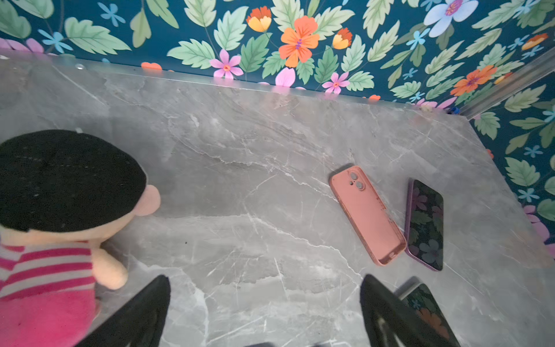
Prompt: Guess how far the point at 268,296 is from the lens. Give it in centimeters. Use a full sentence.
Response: The range from the camera to the point at 268,296 is 24.2 centimetres.

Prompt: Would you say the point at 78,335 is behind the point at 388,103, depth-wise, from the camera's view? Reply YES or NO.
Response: NO

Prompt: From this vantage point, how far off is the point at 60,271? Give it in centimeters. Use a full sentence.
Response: The point at 60,271 is at a depth of 15.2 centimetres.

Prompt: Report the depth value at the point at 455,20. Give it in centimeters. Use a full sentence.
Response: The depth at the point at 455,20 is 35.9 centimetres.

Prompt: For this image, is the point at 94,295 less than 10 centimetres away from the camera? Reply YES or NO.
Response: NO

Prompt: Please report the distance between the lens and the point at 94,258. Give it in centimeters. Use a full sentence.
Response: From the viewpoint of this photo, the point at 94,258 is 17.4 centimetres away.

